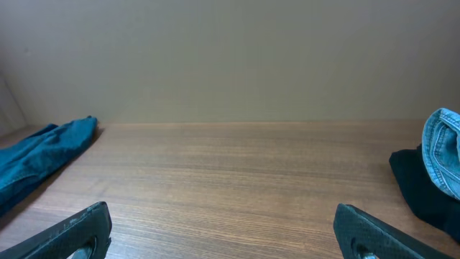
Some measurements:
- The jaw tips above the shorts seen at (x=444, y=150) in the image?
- No.
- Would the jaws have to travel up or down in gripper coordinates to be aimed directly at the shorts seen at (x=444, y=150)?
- It's down.
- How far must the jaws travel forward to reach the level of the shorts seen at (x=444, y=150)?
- 19.4 cm along the approach axis.
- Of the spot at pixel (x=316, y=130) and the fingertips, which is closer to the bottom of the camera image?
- The fingertips are closer to the bottom edge than the spot at pixel (x=316, y=130).
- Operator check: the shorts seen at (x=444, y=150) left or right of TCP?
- It's right for the shorts seen at (x=444, y=150).
